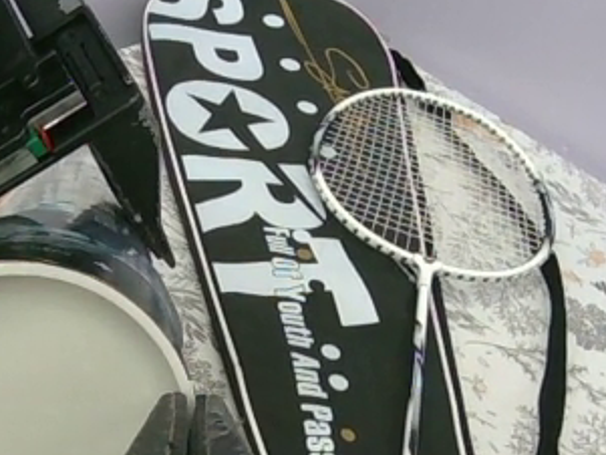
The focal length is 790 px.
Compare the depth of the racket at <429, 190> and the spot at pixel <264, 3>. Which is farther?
spot at pixel <264, 3>
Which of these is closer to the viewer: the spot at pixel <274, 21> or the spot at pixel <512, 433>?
spot at pixel <512, 433>
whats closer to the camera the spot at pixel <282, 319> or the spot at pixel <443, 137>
spot at pixel <282, 319>
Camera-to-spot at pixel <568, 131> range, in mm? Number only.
782
